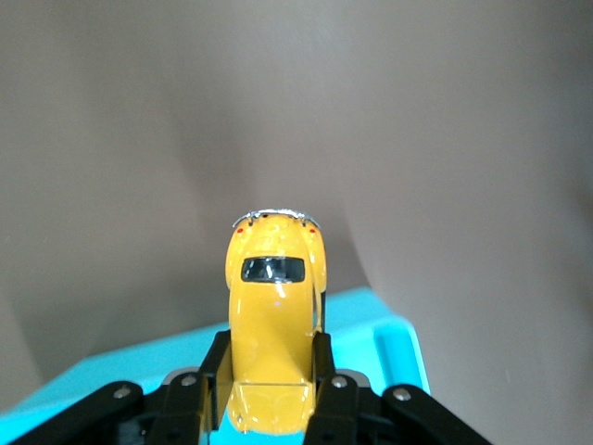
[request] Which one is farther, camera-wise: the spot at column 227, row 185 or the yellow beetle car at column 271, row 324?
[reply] spot at column 227, row 185
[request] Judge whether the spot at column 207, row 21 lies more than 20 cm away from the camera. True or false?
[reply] True.
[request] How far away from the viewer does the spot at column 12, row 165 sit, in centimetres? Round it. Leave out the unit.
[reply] 32
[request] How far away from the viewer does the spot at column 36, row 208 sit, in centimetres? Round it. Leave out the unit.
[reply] 33
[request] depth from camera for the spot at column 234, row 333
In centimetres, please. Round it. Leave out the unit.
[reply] 15
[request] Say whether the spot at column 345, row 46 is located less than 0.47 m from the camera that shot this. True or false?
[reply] True.
